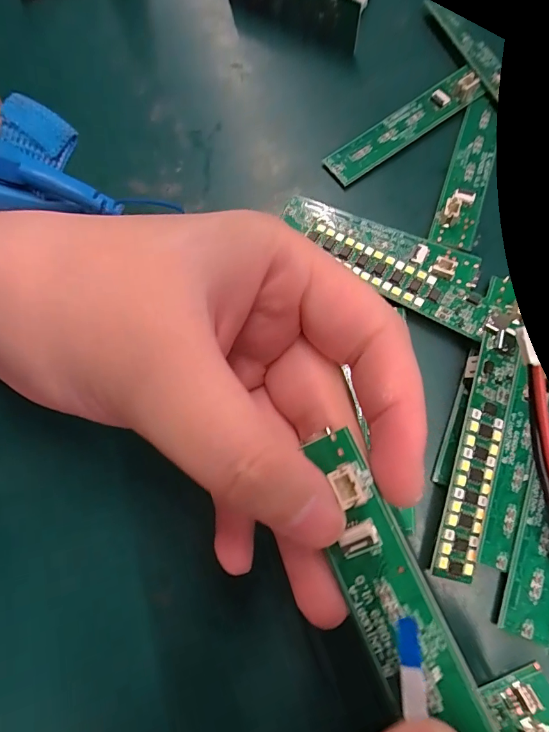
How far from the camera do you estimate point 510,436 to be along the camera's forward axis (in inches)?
5.64

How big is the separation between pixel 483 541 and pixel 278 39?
0.246 meters

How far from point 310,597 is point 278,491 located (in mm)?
31

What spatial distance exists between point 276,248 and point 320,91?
0.502ft

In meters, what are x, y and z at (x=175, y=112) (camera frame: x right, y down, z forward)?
(-0.049, -0.125, 0.203)

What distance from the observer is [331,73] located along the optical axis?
0.203 m

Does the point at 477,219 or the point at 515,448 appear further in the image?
the point at 477,219

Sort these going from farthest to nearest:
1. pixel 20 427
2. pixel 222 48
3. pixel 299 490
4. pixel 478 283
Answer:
pixel 222 48
pixel 478 283
pixel 20 427
pixel 299 490

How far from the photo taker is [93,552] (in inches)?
5.74

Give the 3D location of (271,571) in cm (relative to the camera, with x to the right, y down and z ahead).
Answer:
(-0.1, 6.9, 13.8)

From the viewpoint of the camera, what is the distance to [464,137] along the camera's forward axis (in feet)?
0.599

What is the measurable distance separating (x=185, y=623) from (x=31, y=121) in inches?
6.28

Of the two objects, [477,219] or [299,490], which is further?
[477,219]

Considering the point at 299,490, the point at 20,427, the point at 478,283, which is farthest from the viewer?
the point at 478,283

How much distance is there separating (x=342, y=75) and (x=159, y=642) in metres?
0.256

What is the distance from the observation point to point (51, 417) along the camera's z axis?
130 millimetres

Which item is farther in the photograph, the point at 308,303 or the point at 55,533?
the point at 55,533

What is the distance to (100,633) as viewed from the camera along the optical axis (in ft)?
0.469

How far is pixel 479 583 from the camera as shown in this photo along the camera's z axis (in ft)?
0.447

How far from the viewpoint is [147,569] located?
0.474ft

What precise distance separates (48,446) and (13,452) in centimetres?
1.3

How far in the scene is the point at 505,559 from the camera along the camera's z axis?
135 mm

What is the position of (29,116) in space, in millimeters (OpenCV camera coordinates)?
(-65, -66, 110)
